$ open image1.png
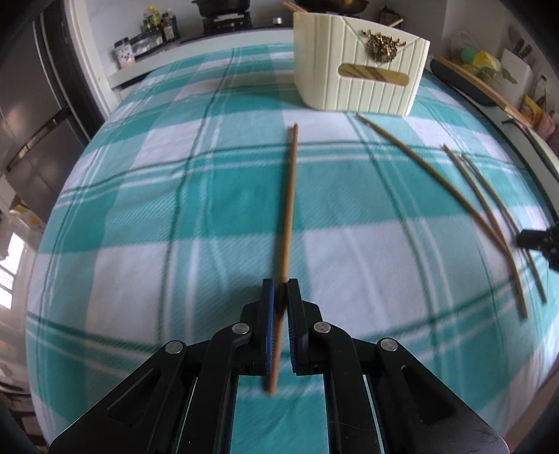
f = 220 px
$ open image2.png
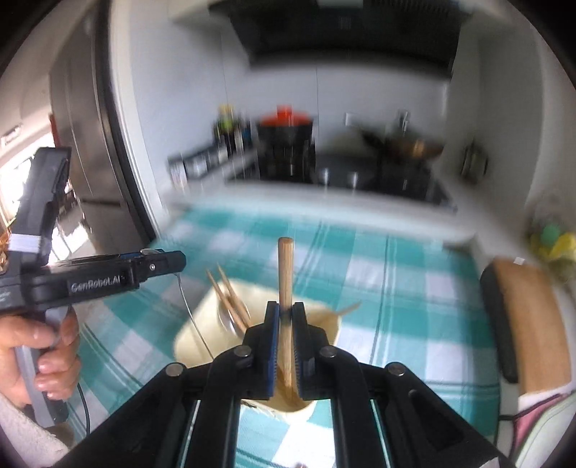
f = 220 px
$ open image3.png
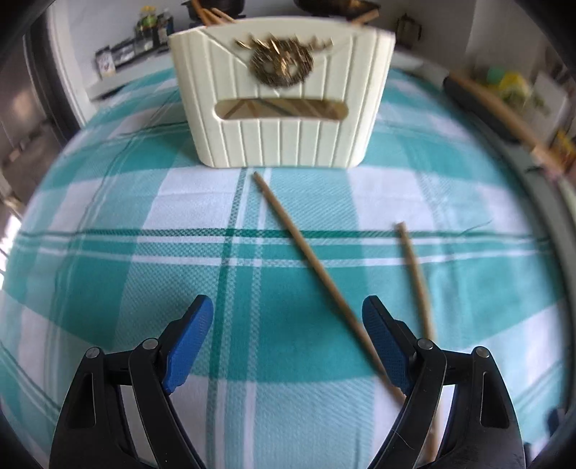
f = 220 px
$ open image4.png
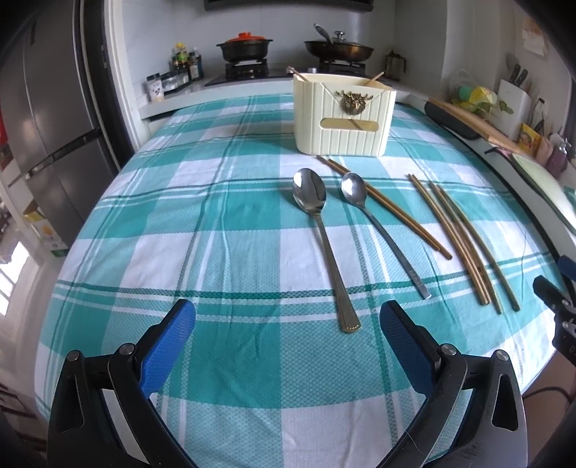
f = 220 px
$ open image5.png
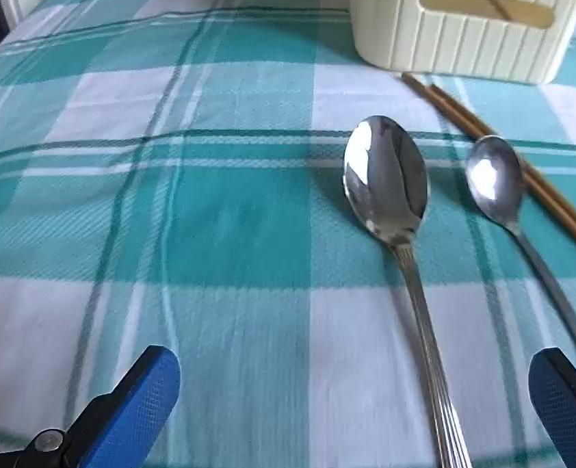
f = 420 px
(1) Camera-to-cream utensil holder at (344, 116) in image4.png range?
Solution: Looks like 0.296 m.
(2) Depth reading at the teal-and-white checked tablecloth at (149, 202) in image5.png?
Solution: About 0.208 m from the camera.
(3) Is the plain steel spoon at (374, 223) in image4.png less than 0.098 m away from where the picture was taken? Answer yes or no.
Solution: No.
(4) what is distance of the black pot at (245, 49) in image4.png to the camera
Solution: The depth is 0.664 m.
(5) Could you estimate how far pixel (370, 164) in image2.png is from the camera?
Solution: Close to 0.786 m.
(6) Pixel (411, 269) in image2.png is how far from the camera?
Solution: The depth is 0.429 m.
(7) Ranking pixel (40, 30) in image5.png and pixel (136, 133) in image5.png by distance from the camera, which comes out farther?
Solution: The farther one is pixel (40, 30) in image5.png.
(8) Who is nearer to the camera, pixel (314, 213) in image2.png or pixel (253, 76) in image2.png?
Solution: Pixel (314, 213) in image2.png is nearer the lens.
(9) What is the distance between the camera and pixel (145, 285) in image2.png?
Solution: It's 0.448 m away.
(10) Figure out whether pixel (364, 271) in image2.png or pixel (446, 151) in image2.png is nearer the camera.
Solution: Going with pixel (364, 271) in image2.png.
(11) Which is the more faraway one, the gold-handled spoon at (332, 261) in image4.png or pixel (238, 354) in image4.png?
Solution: The gold-handled spoon at (332, 261) in image4.png is farther.
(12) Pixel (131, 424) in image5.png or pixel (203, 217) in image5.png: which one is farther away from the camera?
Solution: Pixel (203, 217) in image5.png is the farther one.
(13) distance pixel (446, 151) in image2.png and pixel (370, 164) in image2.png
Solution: It's about 0.434 m.
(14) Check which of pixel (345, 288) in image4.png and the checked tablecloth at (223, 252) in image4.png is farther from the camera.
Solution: The checked tablecloth at (223, 252) in image4.png is deeper.
